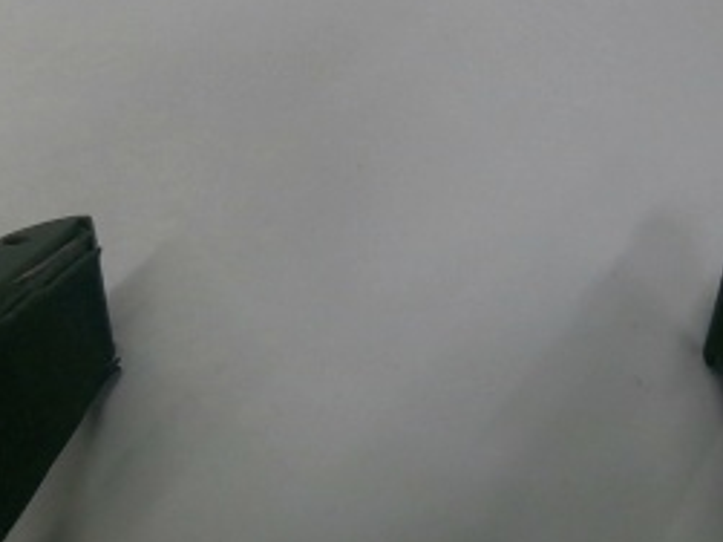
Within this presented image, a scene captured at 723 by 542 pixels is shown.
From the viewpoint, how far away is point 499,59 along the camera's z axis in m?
0.120

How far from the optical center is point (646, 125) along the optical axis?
11.5cm

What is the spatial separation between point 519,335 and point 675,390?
0.024 meters

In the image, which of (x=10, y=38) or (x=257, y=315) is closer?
(x=257, y=315)

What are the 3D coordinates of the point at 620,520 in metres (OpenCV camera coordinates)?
(0.037, 0.035, 0.088)

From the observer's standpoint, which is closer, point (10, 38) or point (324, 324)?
point (324, 324)

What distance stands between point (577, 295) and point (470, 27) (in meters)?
0.058

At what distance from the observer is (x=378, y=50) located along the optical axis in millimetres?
119

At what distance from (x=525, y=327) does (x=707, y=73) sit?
0.216 feet

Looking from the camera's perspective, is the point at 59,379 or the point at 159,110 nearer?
the point at 59,379

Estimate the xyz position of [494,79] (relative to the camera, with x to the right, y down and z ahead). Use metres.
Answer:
(0.025, -0.037, 0.118)

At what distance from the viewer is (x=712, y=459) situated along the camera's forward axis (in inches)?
3.66

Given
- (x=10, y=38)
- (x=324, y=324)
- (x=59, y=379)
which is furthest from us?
(x=10, y=38)

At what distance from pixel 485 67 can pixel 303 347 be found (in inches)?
2.53

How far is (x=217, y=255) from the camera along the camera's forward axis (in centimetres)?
10.3

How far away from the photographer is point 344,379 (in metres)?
0.096

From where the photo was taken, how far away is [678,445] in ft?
0.301

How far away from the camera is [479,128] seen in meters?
0.114

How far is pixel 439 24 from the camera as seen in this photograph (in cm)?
12.3

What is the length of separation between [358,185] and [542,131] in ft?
0.118

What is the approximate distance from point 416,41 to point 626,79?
4.1 centimetres

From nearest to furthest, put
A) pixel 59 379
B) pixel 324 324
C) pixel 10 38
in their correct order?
pixel 59 379 < pixel 324 324 < pixel 10 38

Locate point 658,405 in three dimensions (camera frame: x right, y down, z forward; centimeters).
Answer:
(4.6, 2.1, 9.6)
